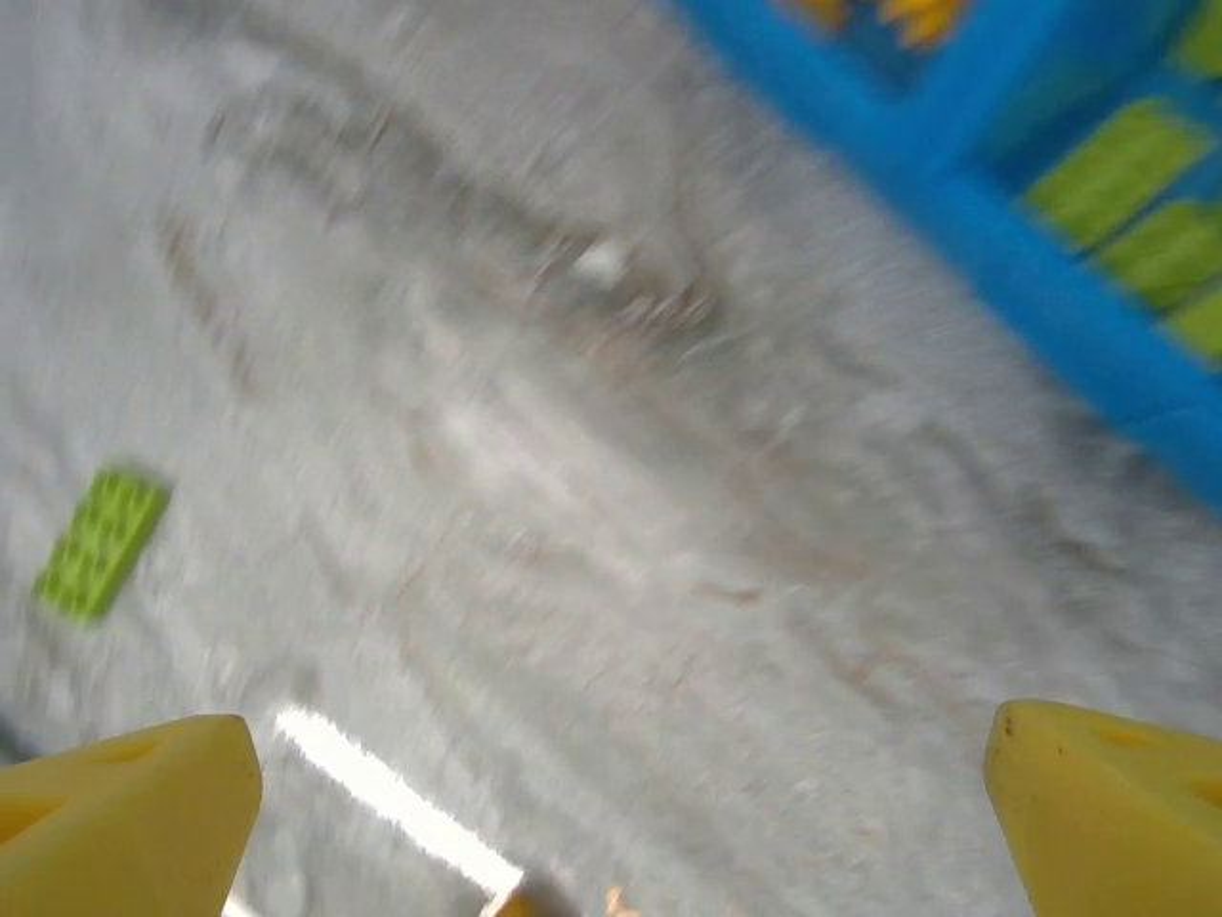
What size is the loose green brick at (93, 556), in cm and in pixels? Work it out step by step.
True size ~ 6.8 cm
Edge pixels: (62, 611), (144, 469)
Apparent size = sqrt((144 - 62)**2 + (611 - 469)**2) = 164 px
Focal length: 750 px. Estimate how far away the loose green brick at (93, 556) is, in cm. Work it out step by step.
Distance = focal length * true size / apparent size = 750 * 6.8 / 164 = 31.1 cm
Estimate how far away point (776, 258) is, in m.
0.306
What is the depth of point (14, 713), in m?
0.316
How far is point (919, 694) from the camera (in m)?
0.258
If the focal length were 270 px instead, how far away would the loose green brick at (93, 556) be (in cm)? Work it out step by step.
Distance = focal length * true size / apparent size = 270 * 6.8 / 164 = 11.2 cm
